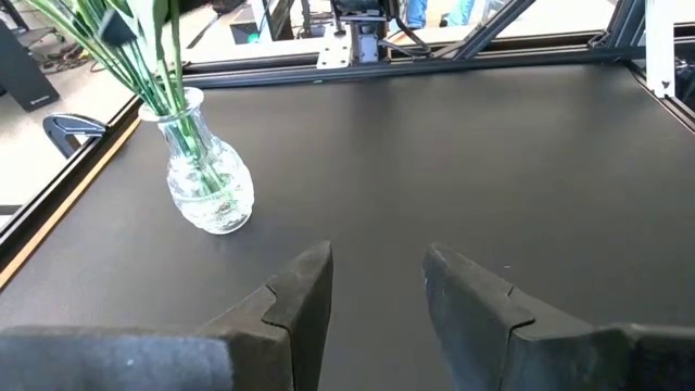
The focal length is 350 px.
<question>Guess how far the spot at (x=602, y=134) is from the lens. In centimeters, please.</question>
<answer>39.0</answer>
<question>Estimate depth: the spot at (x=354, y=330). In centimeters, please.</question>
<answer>26.2</answer>
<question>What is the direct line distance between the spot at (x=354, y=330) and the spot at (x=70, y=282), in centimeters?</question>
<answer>27.4</answer>
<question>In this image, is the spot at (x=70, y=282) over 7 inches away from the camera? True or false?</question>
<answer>True</answer>
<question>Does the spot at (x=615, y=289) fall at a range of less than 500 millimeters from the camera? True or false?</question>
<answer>True</answer>
